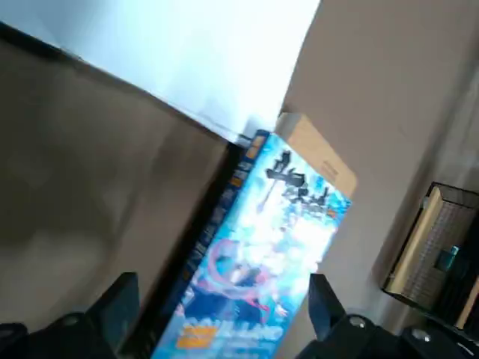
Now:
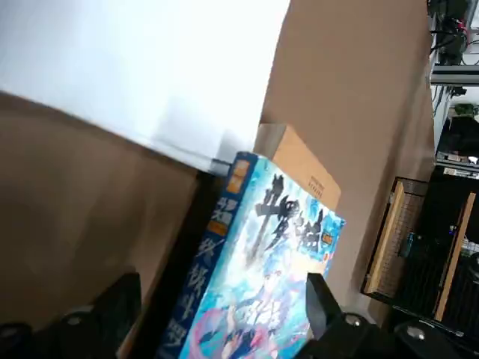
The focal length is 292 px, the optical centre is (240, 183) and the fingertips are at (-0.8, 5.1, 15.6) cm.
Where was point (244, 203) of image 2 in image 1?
[256, 166]
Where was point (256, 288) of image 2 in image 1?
[262, 235]
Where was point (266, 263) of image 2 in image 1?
[273, 218]
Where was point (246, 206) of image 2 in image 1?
[258, 168]
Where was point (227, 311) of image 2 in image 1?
[238, 245]
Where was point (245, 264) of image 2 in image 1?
[255, 213]
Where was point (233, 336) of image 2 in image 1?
[242, 267]
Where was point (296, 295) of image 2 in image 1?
[297, 253]
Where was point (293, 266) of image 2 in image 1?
[297, 227]
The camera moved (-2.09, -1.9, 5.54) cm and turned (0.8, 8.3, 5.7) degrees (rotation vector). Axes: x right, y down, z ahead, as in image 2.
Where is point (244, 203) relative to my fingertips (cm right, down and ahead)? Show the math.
Match in image 1: (256, 166)
Lens distortion: small
Without the rotation = (256, 166) rotated by (-0.8, -8.3, -5.7) degrees = (212, 171)
Shift in x = 212 - 244 = -32 px
Pixels from centre = 212 - 240 = -28 px
Depth = (focal length * move right - pixels from centre * move ahead) / shift = (292 * (-2.09) - (-28) * 5.54) / (-32) = (-610.28 - (-155.12)) / (-32) = -455.16 / (-32) = 14.2 cm
Right of the camera = (x - centre x) * depth / focal length = (244 - 240) * 14.2 / 292 = 0.2 cm
Down from the camera = (y - centre y) * depth / focal length = (203 - 183) * 14.2 / 292 = 1.0 cm
From the fingertips = (right, down, depth) - fingertips = (0.2, 1.0, 14.2) - (-0.8, 5.1, 15.6) = (1.0, -4.1, -1.4) cm
Between the fingers? no
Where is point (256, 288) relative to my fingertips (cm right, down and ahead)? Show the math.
Match in image 1: (262, 235)
Lens distortion: small
Without the rotation = (262, 235) rotated by (-0.8, -8.3, -5.7) degrees = (225, 239)
Shift in y = 239 - 288 = -49 px
Pixels from centre = 239 - 183 = 56 px
Depth = (focal length * move down - pixels from centre * move ahead) / shift = (292 * (-1.9) - 56 * 5.54) / (-49) = (-554.8 - 310.24) / (-49) = -865.04 / (-49) = 17.7 cm
Right of the camera = (x - centre x) * depth / focal length = (256 - 240) * 17.7 / 292 = 1.0 cm
Down from the camera = (y - centre y) * depth / focal length = (288 - 183) * 17.7 / 292 = 6.4 cm
From the fingertips = (right, down, depth) - fingertips = (1.0, 6.4, 17.7) - (-0.8, 5.1, 15.6) = (1.8, 1.3, 2.1) cm
Between the fingers? no
